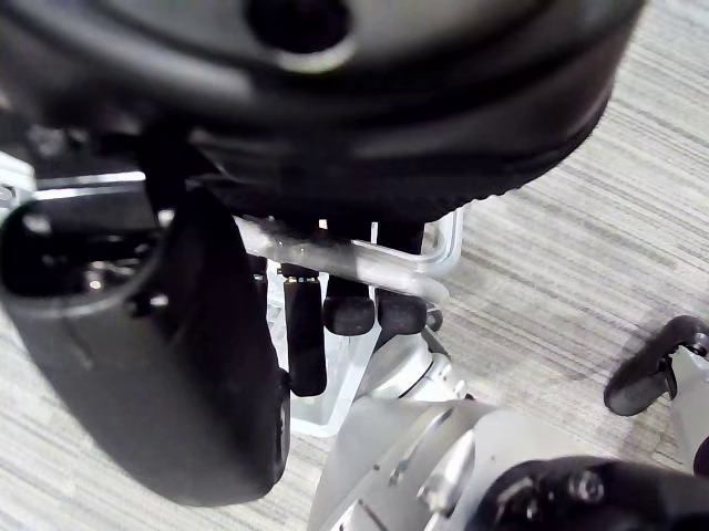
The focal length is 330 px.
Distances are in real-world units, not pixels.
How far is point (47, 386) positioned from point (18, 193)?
34.97 inches

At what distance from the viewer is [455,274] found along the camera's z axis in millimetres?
605

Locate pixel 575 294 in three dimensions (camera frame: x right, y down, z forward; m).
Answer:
(0.369, 0.043, 0.575)

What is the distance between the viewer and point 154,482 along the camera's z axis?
0.07m

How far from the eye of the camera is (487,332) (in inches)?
23.72

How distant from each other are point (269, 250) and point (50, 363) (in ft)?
0.18

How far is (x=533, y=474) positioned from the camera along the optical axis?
0.10 m

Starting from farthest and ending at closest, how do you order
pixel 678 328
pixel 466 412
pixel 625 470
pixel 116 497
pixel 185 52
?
pixel 116 497, pixel 678 328, pixel 466 412, pixel 625 470, pixel 185 52

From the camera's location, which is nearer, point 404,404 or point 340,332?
point 340,332

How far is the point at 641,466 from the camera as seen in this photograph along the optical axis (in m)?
0.10

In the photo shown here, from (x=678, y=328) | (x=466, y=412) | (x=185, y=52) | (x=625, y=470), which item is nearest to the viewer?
(x=185, y=52)

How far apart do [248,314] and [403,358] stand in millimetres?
213

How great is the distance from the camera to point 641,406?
55.7cm

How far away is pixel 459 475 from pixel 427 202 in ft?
0.33

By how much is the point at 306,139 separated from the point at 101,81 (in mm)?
25

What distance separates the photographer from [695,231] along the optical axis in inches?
21.24

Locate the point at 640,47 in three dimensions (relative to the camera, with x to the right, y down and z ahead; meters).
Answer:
(0.460, -0.368, 0.536)

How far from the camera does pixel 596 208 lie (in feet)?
1.84

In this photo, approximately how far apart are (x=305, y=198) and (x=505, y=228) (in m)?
0.59

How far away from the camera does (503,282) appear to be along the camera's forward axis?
59.2cm

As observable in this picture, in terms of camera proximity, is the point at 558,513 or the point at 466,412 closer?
the point at 558,513

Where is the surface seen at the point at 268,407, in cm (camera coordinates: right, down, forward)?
(-2.1, 3.2, 7.8)

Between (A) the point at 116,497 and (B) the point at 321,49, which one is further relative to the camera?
(A) the point at 116,497
